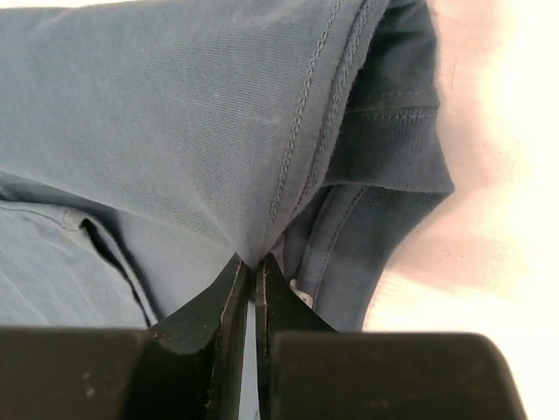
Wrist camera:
**Question:** Could you estimate how far the spot at pixel (194, 20) is from the camera, in mm? Leave out the unit.
**Answer:** 124

**Question:** The spot at pixel (379, 259) — depth, in mm? Leave out the unit.
**Answer:** 143

**Question:** What's the distance to the spot at pixel (487, 34) from the camera position, in mm? Leave out the unit.
**Answer:** 104

**Question:** I'd like the distance from the camera to the stitched hem near (303, 161). Answer in mm. Leave out the unit.
**Answer:** 113

**Question:** What's the distance to the spot at pixel (489, 228) from the camera position, in mm? Leave out the unit.
**Answer:** 125

